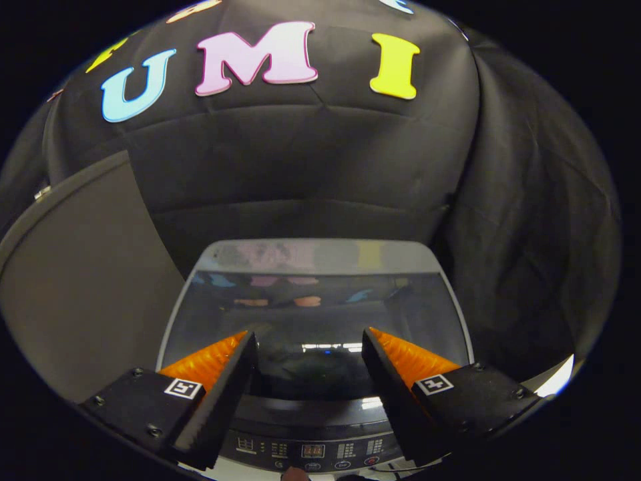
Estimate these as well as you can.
Operator: Compare the depth of the spot at (383,166) and the spot at (406,206); which is closer to the camera?
Robot: the spot at (383,166)
Operator: How far away from the viewer does the spot at (300,173) sit?
Robot: 647 mm
Operator: Range to the spot at (350,220)?
Robot: 787 mm
Operator: What's the distance to the spot at (477,282) from the camera position?
Robot: 636 mm
Operator: Quick one: depth of the spot at (222,188)?
Robot: 639 mm
